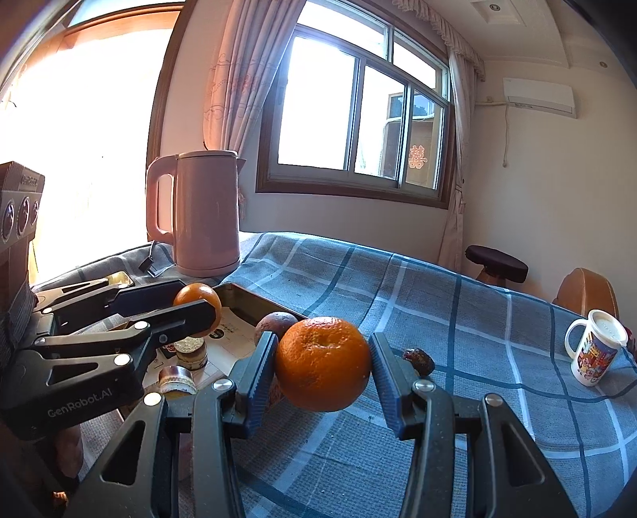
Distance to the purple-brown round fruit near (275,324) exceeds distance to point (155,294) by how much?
Approximately 9.0 centimeters.
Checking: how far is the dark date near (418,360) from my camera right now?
Its depth is about 22.5 centimeters.
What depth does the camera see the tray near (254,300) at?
Somewhere near 28.8 centimeters.
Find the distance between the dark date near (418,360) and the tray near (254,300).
About 19.8 centimeters apart.
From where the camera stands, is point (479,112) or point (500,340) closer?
point (500,340)
